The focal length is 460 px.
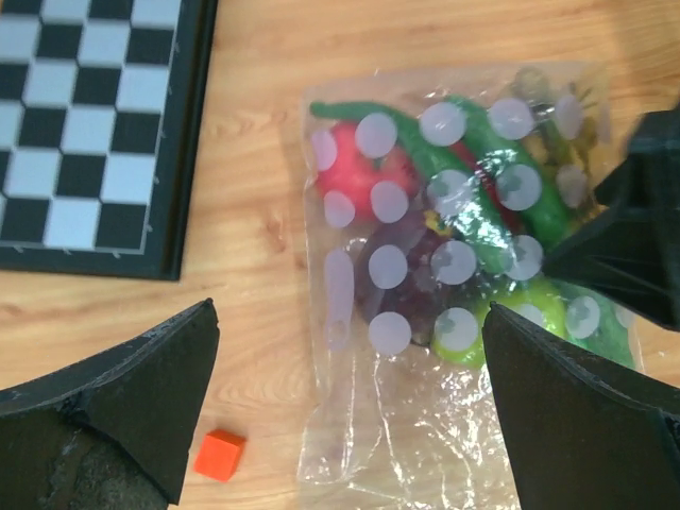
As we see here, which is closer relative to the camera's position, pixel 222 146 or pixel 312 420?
pixel 312 420

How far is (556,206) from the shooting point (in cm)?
26.5

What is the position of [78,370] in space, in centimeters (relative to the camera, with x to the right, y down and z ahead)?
(-5.2, 2.3, 9.1)

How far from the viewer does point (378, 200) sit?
27.7 cm

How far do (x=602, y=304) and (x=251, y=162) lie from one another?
0.902ft

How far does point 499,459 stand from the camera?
322 mm

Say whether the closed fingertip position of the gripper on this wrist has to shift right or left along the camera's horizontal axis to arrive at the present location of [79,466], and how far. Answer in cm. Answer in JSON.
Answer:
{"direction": "left", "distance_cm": 4.6}

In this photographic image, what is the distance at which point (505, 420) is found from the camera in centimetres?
12.6

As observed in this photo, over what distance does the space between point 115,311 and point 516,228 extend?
29.6 centimetres

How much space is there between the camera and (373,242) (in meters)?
0.28

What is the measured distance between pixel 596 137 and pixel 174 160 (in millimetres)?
288

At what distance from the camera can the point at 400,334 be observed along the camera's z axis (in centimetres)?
27.7

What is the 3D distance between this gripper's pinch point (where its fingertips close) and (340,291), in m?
0.15

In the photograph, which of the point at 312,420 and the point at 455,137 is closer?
the point at 455,137

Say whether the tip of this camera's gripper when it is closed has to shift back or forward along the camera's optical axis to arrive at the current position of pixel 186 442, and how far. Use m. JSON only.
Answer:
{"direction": "back", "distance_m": 0.026}

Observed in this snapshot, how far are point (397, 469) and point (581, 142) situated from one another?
0.25 meters

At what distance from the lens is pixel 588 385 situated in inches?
3.32

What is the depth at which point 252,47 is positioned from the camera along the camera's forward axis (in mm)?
394

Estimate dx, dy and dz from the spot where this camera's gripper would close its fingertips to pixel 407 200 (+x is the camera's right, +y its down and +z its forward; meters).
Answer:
(0.036, -0.051, 0.120)

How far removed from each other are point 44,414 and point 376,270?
223mm

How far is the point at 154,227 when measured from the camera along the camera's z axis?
0.33m

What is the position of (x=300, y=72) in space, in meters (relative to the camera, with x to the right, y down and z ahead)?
(-0.033, -0.153, 0.388)

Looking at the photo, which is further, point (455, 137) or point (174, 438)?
point (455, 137)

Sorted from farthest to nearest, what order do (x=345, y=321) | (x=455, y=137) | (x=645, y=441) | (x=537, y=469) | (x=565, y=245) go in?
1. (x=345, y=321)
2. (x=455, y=137)
3. (x=565, y=245)
4. (x=537, y=469)
5. (x=645, y=441)

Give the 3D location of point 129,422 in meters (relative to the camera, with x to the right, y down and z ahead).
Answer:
(-0.042, 0.033, 0.091)

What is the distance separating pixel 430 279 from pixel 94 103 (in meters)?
0.28

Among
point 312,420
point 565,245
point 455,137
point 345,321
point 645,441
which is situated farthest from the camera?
point 312,420
